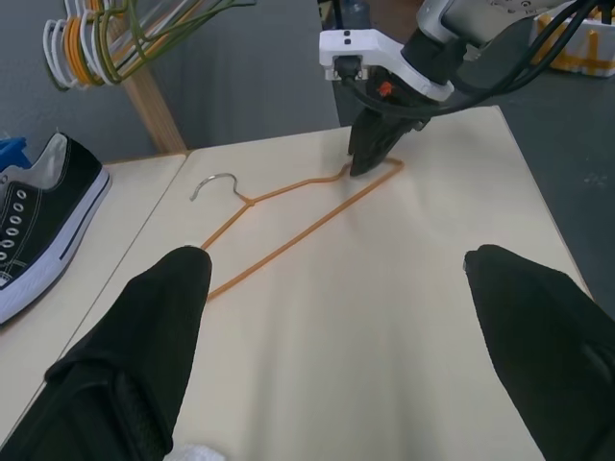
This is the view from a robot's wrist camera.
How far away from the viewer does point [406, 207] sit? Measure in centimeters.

32.5 centimeters

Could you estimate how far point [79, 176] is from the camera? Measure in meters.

0.446 meters

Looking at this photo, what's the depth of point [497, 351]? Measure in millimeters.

86 millimeters

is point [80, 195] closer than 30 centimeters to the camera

No

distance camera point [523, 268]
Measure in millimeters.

81 millimeters

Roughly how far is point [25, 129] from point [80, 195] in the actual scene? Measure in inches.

10.5 inches

